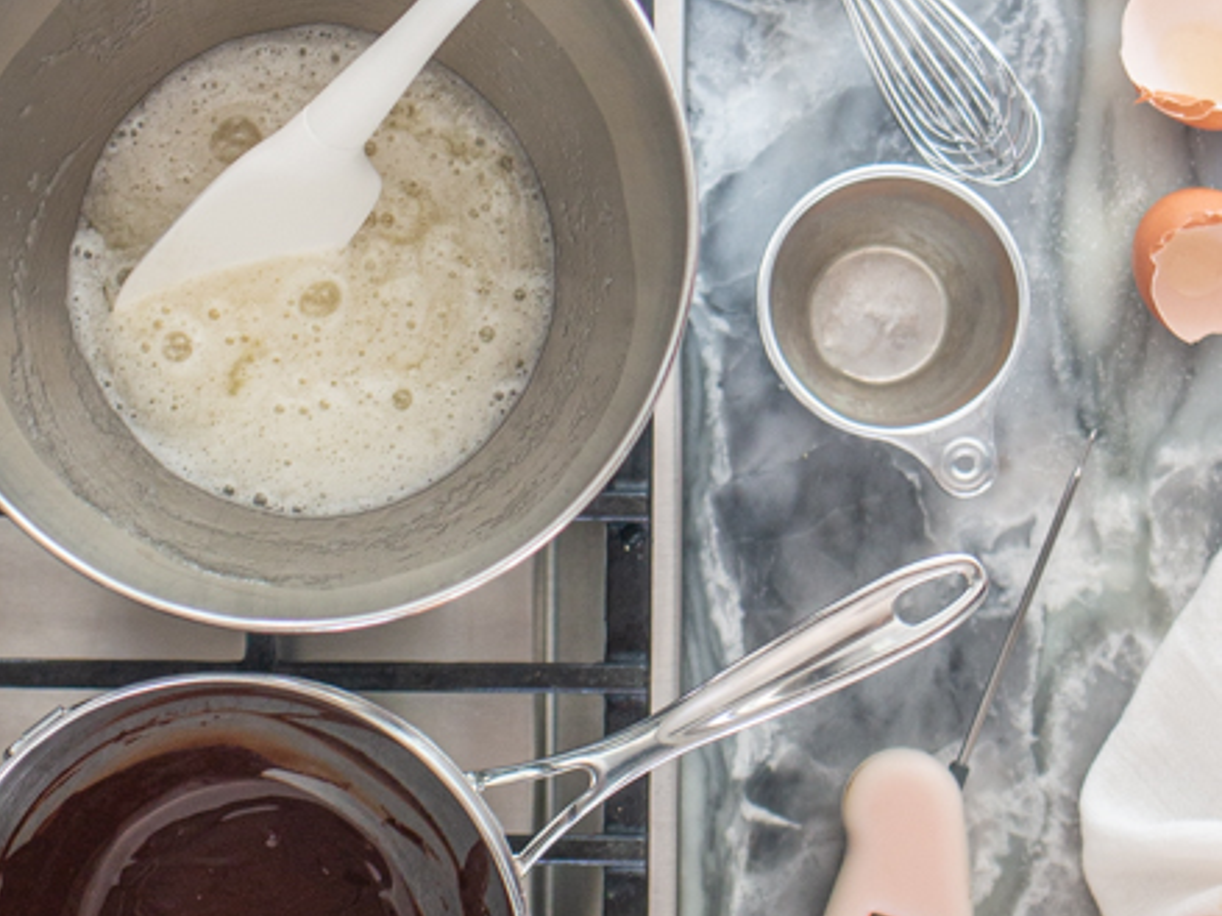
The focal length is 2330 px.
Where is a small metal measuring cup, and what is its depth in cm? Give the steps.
Location: (897, 316)
Endpoints: (836, 176), (978, 494)
Apparent span = √((978 - 836)² + (494 - 176)²) = 348 px
Physical span ≈ 10.8 cm
Depth = focal length × physical span / apparent span = 2330 × 10.8 / 348 = 72.3 cm
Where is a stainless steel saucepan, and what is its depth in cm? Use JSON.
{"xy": [424, 856], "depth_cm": 65.2}
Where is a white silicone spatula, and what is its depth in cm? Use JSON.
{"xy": [346, 115], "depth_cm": 60.9}
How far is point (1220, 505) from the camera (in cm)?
74.9
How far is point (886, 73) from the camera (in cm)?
73.5
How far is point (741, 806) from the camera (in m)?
0.740
